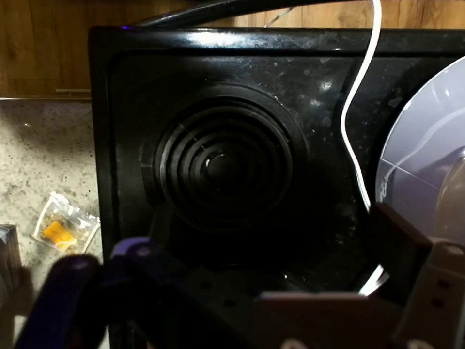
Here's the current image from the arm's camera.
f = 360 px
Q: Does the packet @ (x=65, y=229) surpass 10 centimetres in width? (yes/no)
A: no
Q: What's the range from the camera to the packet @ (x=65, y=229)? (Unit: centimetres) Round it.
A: Maybe 46 centimetres.
